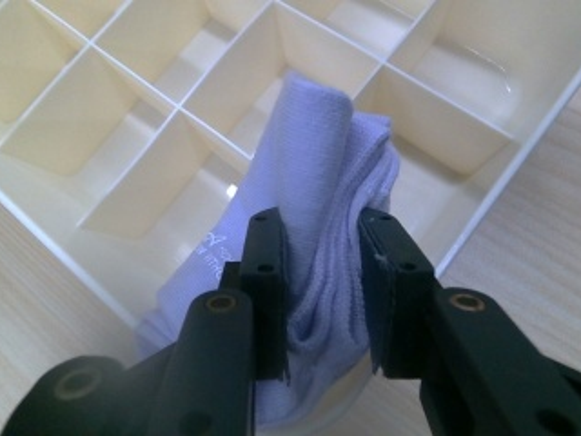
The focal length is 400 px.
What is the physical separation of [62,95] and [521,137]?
0.191 meters

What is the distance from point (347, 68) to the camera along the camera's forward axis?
0.176m

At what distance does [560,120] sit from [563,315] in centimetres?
9.1

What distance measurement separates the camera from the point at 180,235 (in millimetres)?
199

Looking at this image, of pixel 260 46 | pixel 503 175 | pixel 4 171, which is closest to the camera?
pixel 503 175

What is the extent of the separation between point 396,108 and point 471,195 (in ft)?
0.164

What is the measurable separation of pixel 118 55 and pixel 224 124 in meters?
0.061

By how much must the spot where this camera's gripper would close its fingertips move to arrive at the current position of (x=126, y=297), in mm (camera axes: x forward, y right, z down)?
(19, -62, 20)

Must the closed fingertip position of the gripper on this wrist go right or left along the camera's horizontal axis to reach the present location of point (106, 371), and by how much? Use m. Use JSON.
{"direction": "left", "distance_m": 0.035}

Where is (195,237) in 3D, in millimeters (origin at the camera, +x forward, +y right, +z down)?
(197, -48, 10)

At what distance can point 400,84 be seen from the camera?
0.524 feet

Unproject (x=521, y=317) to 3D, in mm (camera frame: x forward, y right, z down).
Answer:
(173, 101, 43)

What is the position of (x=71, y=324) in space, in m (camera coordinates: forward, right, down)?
(0.200, -0.112, 0.055)

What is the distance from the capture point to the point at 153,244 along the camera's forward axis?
19.8 centimetres

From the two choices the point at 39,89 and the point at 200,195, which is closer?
the point at 200,195

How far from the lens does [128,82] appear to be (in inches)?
7.72

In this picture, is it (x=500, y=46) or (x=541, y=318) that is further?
(x=500, y=46)

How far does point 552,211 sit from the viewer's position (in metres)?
0.181

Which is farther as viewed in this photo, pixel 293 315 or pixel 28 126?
pixel 28 126

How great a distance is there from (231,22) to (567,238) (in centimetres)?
20.0

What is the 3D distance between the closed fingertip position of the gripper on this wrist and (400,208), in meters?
0.089

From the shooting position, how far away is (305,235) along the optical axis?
93mm

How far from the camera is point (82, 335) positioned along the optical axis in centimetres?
19.8

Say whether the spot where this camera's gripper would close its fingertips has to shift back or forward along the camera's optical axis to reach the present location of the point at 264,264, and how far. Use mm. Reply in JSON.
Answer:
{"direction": "back", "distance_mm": 37}

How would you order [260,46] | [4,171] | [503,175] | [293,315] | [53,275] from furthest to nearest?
[53,275]
[260,46]
[4,171]
[503,175]
[293,315]

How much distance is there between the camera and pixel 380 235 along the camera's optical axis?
8.7cm

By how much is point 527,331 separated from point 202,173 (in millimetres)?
168
